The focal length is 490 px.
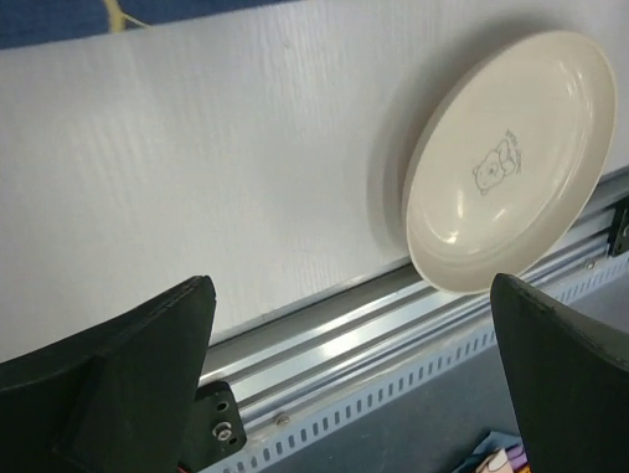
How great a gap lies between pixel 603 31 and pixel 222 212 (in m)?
0.306

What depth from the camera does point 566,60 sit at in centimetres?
31.3

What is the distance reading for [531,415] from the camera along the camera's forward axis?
113 millimetres

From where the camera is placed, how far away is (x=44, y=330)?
25.9 cm

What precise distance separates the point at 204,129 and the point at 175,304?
142 millimetres

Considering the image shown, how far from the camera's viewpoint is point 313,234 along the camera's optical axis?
0.309m

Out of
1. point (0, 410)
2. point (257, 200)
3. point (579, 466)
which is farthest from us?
point (257, 200)

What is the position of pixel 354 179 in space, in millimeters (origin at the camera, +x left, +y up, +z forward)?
(-25, 36, 302)

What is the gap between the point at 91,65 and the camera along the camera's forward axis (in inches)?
8.15

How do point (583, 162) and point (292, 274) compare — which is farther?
point (583, 162)

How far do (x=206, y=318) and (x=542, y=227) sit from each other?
34.0 cm

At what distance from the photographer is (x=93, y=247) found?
0.249 metres

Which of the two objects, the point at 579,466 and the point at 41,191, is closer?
the point at 579,466

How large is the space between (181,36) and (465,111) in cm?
18.1

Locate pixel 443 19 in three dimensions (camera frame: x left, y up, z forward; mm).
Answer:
(-75, 126, 272)

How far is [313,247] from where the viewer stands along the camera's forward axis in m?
0.314

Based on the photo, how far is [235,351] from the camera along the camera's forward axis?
0.330 metres

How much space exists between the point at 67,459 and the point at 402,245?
0.296 meters

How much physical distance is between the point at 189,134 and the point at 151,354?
155mm

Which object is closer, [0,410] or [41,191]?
[0,410]

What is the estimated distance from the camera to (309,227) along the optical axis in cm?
30.5

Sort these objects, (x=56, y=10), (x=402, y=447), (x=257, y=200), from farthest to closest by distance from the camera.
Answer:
(x=402, y=447), (x=257, y=200), (x=56, y=10)

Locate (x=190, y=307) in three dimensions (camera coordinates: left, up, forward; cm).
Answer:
(3.3, -1.9, 13.1)
